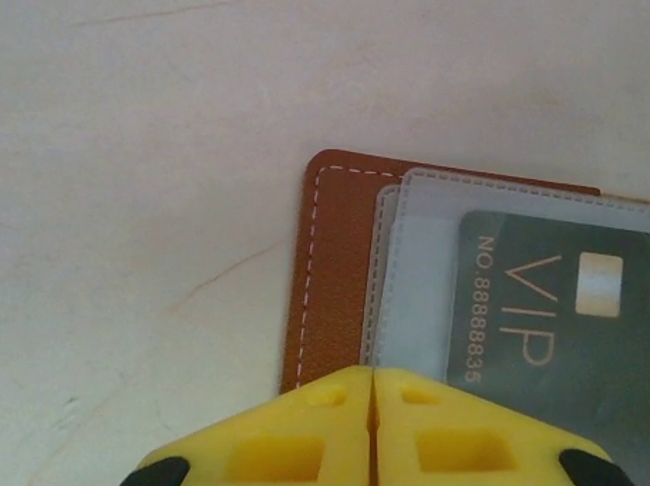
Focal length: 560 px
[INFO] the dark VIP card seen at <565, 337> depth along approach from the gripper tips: 0.011 m
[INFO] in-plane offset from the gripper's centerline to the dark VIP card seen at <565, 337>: 0.035 m right, 0.004 m up
